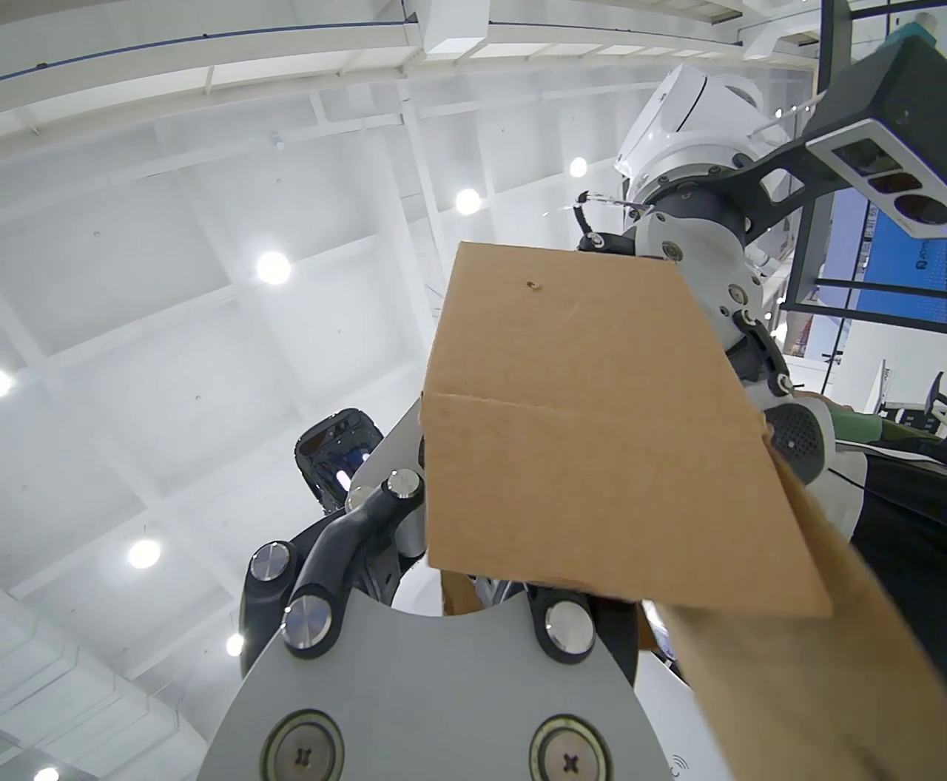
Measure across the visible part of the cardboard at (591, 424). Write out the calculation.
Physical span ~ 7.3 cm
Edge pixels: (422, 409), (763, 441)
Apparent span = sqrt((763 - 422)**2 + (441 - 409)**2) = 342 px
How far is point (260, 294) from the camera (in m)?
3.63
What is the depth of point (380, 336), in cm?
424.4
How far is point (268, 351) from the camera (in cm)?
381.3
